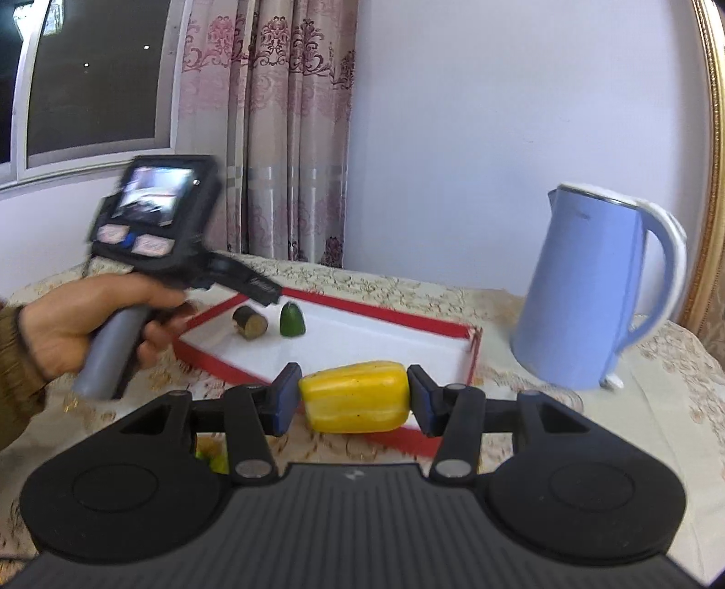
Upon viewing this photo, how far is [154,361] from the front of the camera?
0.217 m

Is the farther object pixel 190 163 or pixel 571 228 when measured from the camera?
pixel 571 228

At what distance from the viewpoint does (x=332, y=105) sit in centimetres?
111.6

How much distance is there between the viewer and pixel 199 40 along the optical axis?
717mm

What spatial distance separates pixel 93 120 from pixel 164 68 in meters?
0.297

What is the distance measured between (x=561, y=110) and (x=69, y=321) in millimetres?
1108

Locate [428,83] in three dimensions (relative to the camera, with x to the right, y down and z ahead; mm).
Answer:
(235, -733, 1010)

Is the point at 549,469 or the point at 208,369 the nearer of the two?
the point at 549,469

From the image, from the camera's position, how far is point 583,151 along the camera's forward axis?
74.6 centimetres

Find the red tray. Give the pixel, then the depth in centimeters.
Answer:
(319,303), 46.9 centimeters

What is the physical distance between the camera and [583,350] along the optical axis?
331 mm

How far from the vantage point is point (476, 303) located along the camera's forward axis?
55.2cm

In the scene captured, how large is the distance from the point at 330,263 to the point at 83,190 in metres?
1.004

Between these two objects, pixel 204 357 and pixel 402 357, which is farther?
pixel 402 357

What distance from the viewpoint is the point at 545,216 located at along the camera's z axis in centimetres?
90.4

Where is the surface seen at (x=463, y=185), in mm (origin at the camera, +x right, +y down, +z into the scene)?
(335, -360, 1056)

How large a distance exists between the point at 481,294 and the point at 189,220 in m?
0.522

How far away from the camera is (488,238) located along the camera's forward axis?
105.5cm

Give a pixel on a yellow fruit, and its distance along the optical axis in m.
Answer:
(357, 402), 0.121 m
